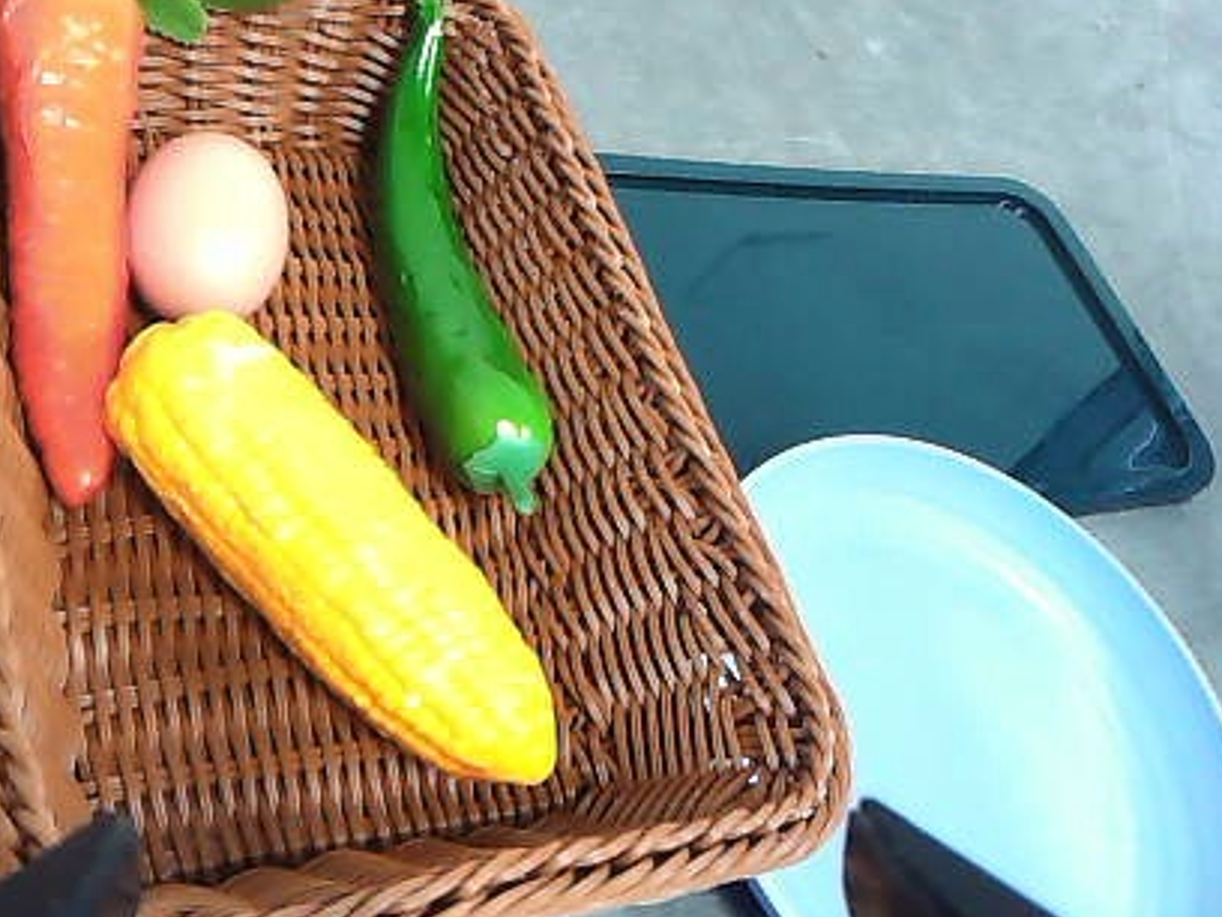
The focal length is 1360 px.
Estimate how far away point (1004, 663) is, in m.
0.451
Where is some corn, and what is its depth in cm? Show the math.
Location: (327, 543)
Edges: (136, 336), (545, 779)
Size in pixels = sqrt((545 - 136)**2 + (779 - 336)**2) = 603 px
True size ~ 14.0 cm
Distance = focal length * true size / size in pixels = 1360 * 14.0 / 603 = 31.6 cm
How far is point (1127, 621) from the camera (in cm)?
45.8
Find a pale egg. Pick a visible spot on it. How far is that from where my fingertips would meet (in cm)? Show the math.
Where the fingertips would meet: pixel (506, 844), depth ~ 12.3 cm
Pale egg: pixel (208, 220), depth ~ 35.5 cm
Ahead = object depth - fingertip depth = 35.5 - 12.3 = 23.2 cm
Right of the fingertips ~ -7.6 cm
Down from the fingertips ~ -10.7 cm
Total distance = sqrt(ahead**2 + right**2 + down**2) = sqrt(23.2**2 + (-7.6)**2 + (-10.7)**2) = 26.7 cm
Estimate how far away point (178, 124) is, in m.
0.418
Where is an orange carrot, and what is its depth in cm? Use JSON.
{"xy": [64, 190], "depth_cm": 33.8}
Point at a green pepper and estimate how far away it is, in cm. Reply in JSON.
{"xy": [453, 304], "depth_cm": 38.6}
